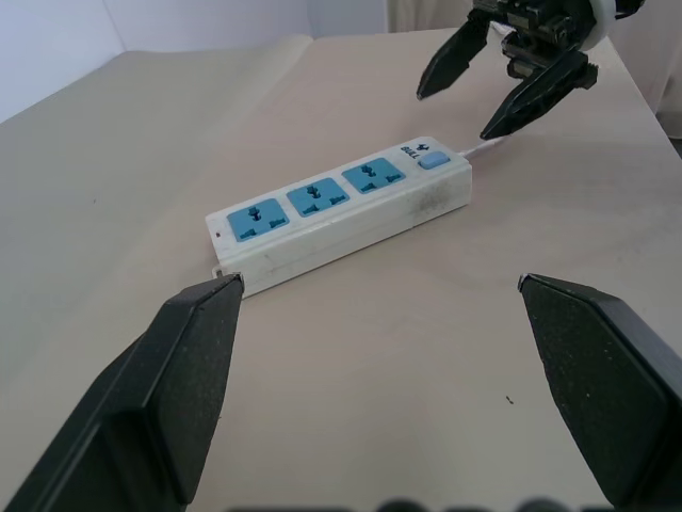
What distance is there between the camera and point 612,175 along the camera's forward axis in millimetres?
302

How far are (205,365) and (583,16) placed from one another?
305 millimetres

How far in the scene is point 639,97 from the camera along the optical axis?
1.246 feet

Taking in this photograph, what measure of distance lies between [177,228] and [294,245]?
0.412 ft

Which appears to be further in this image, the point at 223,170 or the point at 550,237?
the point at 223,170

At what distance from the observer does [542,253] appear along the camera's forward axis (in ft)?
0.844

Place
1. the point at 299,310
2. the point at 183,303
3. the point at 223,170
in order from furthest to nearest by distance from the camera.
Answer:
the point at 223,170 → the point at 299,310 → the point at 183,303

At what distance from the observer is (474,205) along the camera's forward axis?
0.303m

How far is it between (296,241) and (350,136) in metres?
0.188

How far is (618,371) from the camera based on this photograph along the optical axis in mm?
67

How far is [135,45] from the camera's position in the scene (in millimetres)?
824

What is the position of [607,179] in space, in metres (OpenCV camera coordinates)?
(0.192, -0.056, 0.299)

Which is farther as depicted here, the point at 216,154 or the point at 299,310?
the point at 216,154

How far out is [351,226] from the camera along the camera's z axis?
0.901 feet

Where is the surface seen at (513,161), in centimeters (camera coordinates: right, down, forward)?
(13.7, -7.6, 33.3)

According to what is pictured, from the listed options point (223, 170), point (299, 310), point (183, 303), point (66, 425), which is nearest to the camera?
point (66, 425)

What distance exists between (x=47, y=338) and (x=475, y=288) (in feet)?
0.897

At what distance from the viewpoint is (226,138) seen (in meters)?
0.456

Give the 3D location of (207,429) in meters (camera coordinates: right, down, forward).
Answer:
(-0.025, 0.032, 0.077)

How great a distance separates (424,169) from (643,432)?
24.6 cm

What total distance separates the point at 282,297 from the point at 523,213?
0.173 meters

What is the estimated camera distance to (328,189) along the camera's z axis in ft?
0.950

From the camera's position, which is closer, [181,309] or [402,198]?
[181,309]
